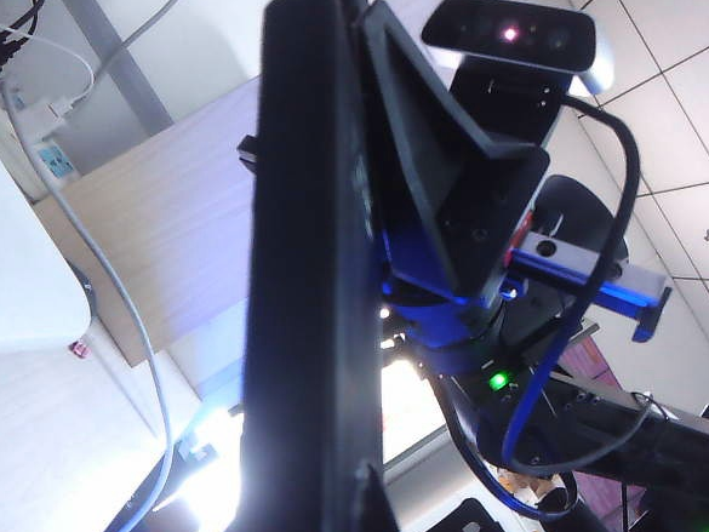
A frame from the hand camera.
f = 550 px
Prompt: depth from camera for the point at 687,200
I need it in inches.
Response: ~107.1 in.

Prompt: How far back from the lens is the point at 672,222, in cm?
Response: ~290.4 cm.

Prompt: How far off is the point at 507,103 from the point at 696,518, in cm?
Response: ~31.8 cm.

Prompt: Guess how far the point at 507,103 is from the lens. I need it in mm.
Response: ~224 mm.

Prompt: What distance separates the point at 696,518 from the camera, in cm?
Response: ~36.1 cm.

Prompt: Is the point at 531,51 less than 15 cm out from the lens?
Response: No.

